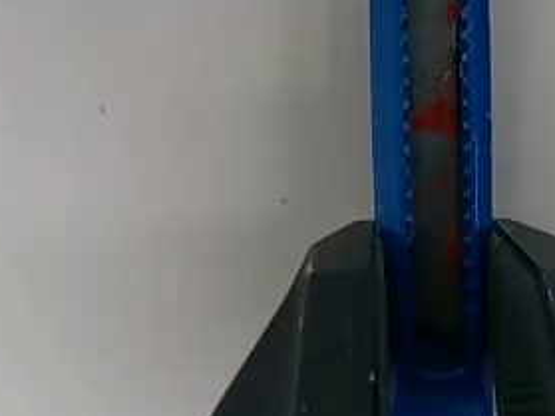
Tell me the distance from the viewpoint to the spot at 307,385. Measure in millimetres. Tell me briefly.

The distance between the lens and the spot at 307,385 is 68 millimetres.

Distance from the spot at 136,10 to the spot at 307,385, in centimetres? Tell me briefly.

The spot at 307,385 and the spot at 136,10 sit about 6.9 centimetres from each other.

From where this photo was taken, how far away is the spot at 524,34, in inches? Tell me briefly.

The spot at 524,34 is at a depth of 4.5 inches.

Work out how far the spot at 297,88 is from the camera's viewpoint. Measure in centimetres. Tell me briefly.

The z-distance from the camera to the spot at 297,88 is 11.2 centimetres.

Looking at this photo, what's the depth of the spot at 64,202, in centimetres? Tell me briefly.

The camera is separated from the spot at 64,202 by 11.6 centimetres.

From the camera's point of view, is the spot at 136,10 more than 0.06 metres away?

yes

